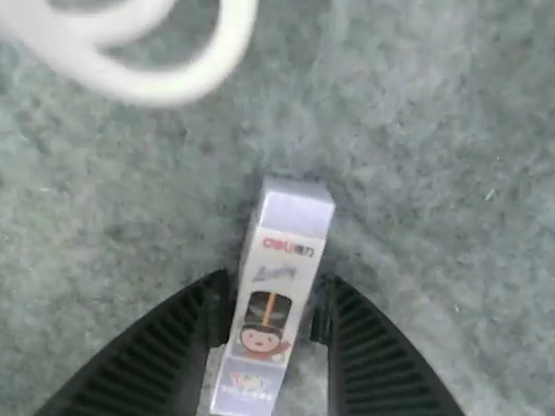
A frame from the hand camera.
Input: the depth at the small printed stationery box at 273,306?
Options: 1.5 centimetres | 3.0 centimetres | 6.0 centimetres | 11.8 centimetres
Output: 11.8 centimetres
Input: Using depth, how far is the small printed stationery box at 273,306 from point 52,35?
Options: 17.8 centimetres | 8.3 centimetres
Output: 8.3 centimetres
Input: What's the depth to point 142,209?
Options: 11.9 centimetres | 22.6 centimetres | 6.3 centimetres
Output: 11.9 centimetres
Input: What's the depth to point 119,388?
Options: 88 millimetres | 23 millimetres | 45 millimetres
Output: 88 millimetres
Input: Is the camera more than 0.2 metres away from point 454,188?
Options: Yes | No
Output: No
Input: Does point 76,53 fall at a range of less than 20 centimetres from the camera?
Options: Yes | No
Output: Yes
